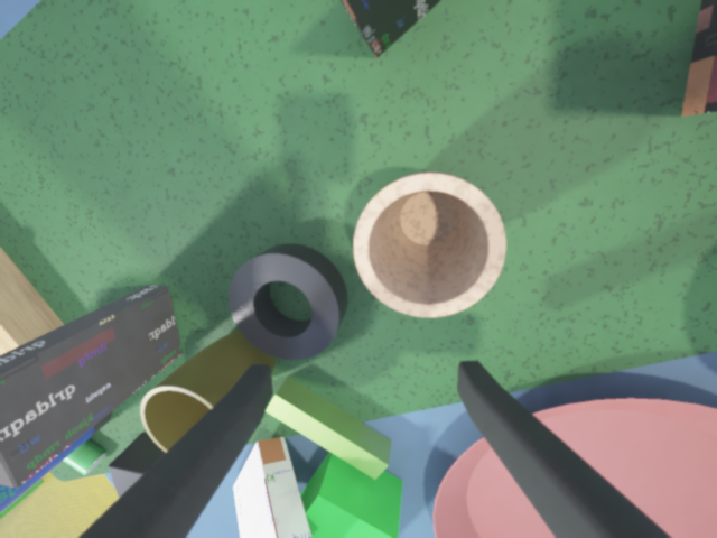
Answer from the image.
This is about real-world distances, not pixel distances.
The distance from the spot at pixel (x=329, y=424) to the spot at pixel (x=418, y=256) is 11.4 centimeters.
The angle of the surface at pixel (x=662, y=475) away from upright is 90 deg.
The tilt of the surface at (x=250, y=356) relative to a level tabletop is 84 deg.
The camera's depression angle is 67 deg.
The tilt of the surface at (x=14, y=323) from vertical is 0 deg.
